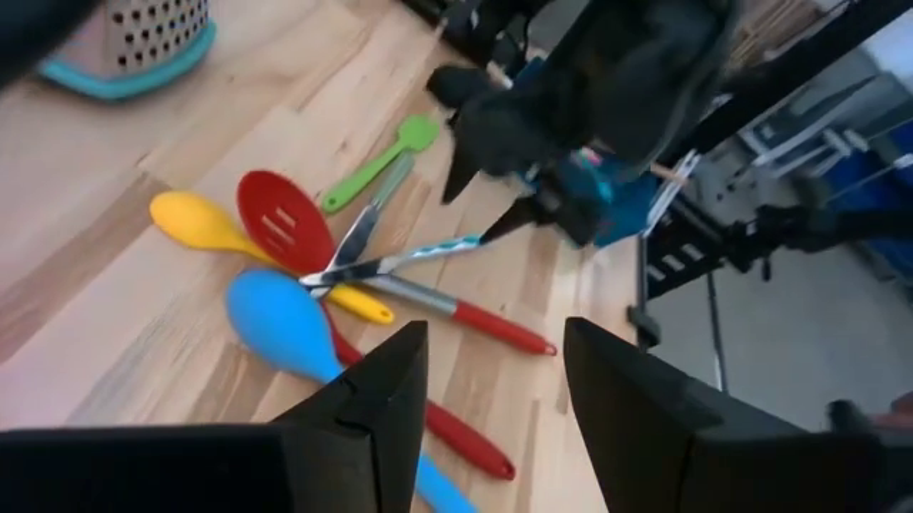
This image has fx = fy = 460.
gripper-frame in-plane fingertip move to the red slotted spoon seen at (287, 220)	left 15 cm, down 4 cm
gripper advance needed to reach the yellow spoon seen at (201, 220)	24 cm
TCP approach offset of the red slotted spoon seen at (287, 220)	26 cm
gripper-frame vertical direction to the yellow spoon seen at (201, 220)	down
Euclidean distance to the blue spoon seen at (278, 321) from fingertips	26 cm
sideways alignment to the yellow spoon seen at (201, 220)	left 21 cm
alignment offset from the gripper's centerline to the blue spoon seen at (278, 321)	left 14 cm, down 10 cm
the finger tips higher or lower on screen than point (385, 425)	higher
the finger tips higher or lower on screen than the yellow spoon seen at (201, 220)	lower
